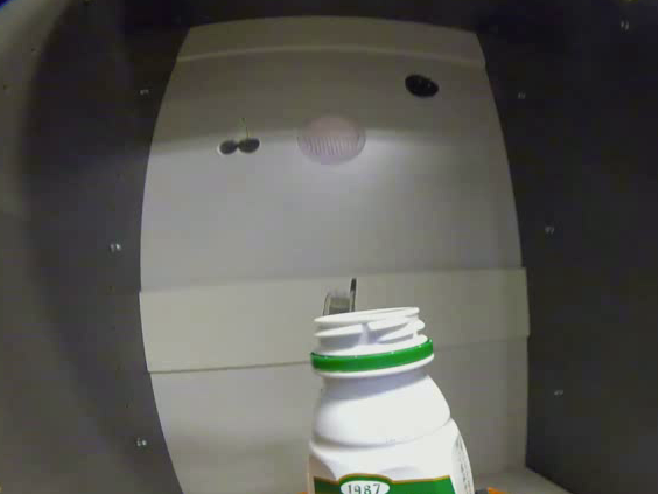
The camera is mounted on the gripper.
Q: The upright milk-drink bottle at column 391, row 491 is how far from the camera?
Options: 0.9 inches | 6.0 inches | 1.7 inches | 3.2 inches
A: 3.2 inches
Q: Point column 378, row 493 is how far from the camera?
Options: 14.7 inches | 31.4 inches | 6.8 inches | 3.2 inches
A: 3.2 inches
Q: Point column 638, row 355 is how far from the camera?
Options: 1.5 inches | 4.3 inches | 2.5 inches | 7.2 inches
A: 7.2 inches
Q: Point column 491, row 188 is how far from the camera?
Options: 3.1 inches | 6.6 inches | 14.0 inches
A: 14.0 inches
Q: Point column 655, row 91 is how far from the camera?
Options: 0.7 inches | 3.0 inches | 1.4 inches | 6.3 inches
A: 6.3 inches
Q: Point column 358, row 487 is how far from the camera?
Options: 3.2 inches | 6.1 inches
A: 3.2 inches
